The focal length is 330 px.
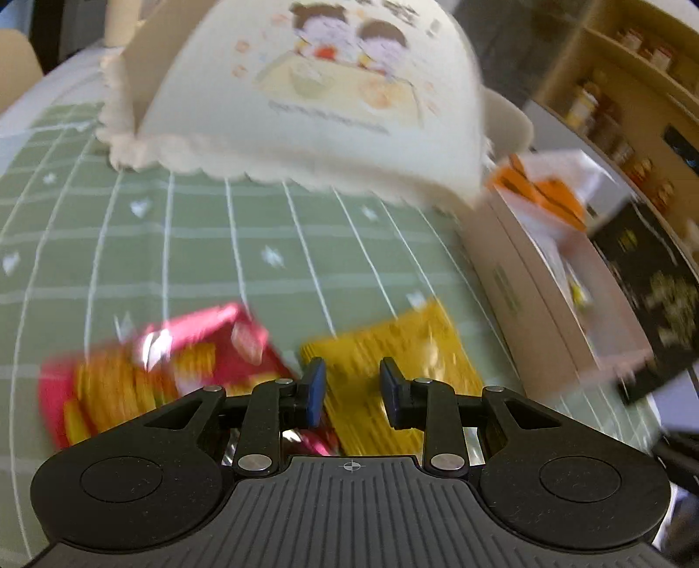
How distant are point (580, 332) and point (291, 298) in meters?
0.200

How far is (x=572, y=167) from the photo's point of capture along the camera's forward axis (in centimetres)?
34.5

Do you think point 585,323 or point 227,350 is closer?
point 227,350

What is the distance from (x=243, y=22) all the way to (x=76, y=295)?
0.266m

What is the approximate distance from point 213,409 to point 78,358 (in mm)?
110

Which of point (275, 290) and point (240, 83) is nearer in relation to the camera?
point (275, 290)

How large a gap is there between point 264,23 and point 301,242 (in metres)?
0.216

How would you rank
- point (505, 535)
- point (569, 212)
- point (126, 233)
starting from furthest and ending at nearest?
1. point (569, 212)
2. point (126, 233)
3. point (505, 535)

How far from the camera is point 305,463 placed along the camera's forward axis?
0.204 ft

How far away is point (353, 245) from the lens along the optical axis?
25.3cm

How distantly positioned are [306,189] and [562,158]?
33.7 cm

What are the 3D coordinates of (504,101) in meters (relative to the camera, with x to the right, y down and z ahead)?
(0.520, -0.632, 0.876)

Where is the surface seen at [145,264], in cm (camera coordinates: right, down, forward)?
(-12.5, -1.5, 17.1)

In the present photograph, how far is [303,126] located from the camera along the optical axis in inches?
10.56

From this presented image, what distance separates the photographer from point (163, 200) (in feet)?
0.681

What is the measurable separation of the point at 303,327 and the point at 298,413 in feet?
0.319

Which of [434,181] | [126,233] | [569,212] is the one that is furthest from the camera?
[569,212]

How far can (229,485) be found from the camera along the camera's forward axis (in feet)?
0.180

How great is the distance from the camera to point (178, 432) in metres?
0.066

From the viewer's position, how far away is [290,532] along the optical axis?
0.043 m

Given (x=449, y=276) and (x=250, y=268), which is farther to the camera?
(x=449, y=276)

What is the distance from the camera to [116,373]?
11.8cm

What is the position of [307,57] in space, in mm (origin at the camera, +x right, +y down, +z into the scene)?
(-39, -214, 245)
